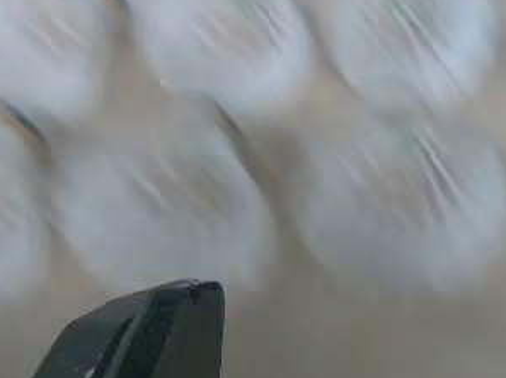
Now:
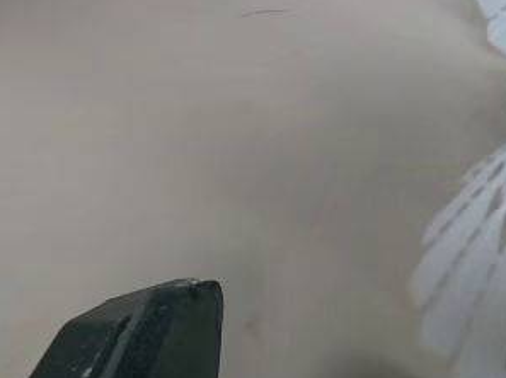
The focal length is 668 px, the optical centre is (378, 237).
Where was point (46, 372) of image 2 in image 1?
on the gripper
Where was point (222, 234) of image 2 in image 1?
out of view
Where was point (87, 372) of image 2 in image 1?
on the gripper
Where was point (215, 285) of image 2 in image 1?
on the gripper
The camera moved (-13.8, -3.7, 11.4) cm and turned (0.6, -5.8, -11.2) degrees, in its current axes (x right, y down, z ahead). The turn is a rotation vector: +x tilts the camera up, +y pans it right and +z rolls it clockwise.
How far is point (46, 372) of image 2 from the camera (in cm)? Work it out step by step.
Match in image 1: it moves with the camera, so can't triangulate
Depth ≈ 6.6 cm
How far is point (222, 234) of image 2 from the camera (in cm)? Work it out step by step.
Match in image 1: out of view, so can't triangulate
Depth ≈ 13.3 cm
